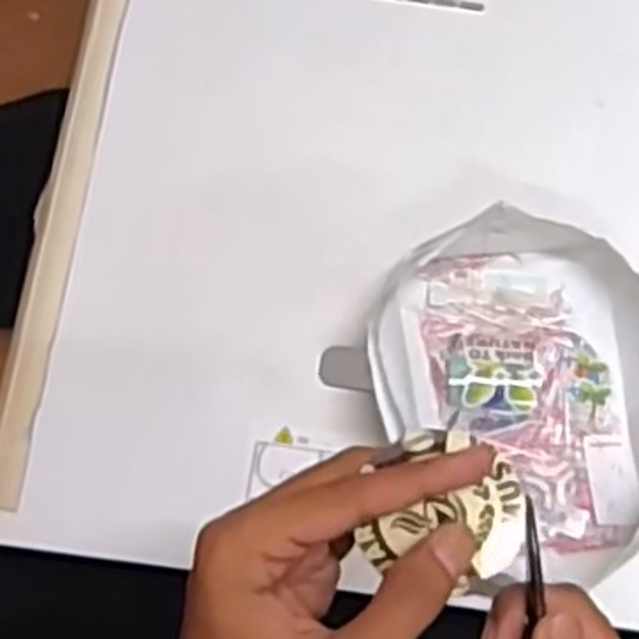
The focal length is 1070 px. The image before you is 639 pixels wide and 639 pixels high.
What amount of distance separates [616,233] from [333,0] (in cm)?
22.9

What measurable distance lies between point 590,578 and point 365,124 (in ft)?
0.97

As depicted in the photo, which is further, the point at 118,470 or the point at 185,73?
the point at 185,73

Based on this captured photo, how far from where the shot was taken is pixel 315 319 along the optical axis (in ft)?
2.02

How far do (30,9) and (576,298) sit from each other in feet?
1.72

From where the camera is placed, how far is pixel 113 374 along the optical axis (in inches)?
24.18

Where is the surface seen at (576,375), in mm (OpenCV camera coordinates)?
(144, 31, 585)

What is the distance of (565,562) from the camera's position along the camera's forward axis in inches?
21.72

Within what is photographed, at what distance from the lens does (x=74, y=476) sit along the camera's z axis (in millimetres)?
598

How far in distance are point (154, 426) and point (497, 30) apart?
319mm

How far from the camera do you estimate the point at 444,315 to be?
1.967 feet

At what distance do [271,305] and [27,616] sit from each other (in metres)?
0.26

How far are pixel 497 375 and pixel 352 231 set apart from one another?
123 millimetres

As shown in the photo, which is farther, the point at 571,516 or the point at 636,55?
the point at 636,55

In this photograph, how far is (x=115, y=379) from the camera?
0.61 m

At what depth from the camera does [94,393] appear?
2.003 ft

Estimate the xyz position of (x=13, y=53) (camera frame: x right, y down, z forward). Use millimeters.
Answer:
(-241, -211, 868)

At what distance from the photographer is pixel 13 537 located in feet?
1.94

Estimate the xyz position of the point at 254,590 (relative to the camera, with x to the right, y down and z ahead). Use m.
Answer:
(-0.021, 0.088, 0.349)

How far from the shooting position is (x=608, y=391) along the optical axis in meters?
0.58

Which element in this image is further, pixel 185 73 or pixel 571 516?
pixel 185 73
